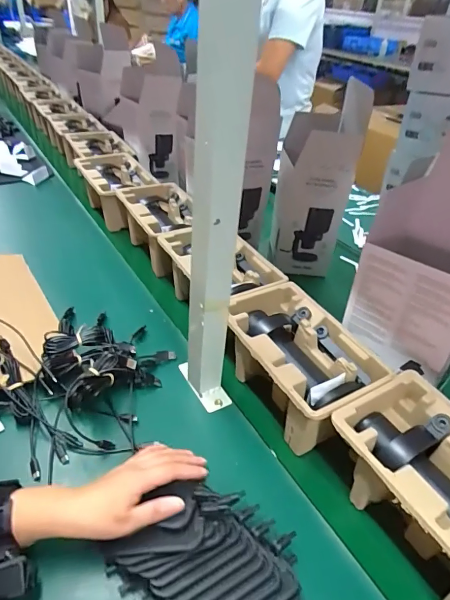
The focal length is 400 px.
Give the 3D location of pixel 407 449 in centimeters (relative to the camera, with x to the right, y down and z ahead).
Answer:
(19.7, 16.2, 42.8)

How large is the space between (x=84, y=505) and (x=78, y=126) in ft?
4.129

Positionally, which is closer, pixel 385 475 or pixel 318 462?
pixel 385 475

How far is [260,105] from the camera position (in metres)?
0.720

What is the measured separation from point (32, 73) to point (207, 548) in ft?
7.689

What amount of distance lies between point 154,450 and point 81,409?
0.439 feet

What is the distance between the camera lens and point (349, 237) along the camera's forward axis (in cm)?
101.2

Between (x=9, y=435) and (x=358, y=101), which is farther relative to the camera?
(x=358, y=101)

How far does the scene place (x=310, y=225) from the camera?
79.1 cm

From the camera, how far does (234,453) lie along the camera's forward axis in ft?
1.677

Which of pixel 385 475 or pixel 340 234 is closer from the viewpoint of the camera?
pixel 385 475

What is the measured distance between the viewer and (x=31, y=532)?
1.230 ft

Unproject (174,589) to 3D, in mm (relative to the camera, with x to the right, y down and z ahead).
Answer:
(-47, 268, 367)

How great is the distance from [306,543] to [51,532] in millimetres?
258

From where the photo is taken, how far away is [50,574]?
39.7cm

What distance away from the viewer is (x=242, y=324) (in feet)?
1.883

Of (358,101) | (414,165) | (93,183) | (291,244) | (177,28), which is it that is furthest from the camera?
(177,28)

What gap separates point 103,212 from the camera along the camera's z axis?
1029 mm

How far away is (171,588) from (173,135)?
1001mm

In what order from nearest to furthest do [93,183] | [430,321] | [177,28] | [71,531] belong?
1. [71,531]
2. [430,321]
3. [93,183]
4. [177,28]

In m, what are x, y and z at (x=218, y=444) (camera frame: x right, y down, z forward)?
(-0.009, 0.190, 0.522)

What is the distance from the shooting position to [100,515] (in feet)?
1.248

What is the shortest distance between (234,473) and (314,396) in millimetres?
138
